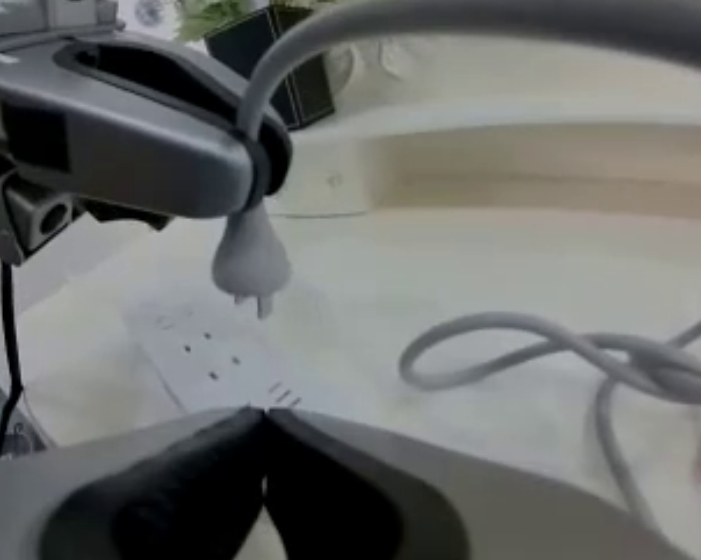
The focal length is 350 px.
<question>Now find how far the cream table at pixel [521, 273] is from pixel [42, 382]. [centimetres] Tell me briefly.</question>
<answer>About 37.8 cm apart.</answer>
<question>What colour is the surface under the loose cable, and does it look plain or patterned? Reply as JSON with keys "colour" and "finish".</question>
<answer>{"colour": "cream", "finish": "plain"}</answer>
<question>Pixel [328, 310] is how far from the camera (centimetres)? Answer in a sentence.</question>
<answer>That's 24.8 cm.</answer>
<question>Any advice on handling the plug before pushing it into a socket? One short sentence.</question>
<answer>Hold it firmly by its body and line the prongs up with the slots before pushing gently.</answer>
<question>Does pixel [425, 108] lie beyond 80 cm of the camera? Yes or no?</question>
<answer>no</answer>
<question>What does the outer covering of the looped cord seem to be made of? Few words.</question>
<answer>Flexible plastic or rubber</answer>
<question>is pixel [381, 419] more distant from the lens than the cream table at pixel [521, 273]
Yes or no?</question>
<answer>no</answer>
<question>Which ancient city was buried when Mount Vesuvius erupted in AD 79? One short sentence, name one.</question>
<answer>Pompeii was buried by the eruption.</answer>
